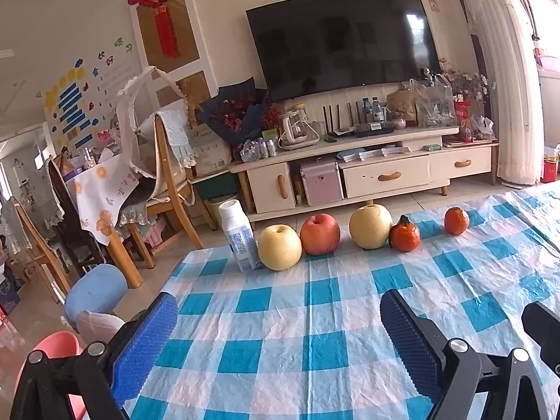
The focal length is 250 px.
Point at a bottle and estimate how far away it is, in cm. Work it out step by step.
Position in the image: (236, 226)
Opposite edges: (228, 200), (249, 270)
Size in the image = √((249 - 228)² + (270 - 200)²) = 73 px
Actual size ≈ 13.8 cm
Distance = focal length · actual size / size in the image = 250 · 13.8 / 73 = 47.3 cm
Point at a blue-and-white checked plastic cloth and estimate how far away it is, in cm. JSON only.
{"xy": [277, 375], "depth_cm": 26.5}
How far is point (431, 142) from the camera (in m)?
1.313
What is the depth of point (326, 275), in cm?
41.4
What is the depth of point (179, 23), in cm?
129.5
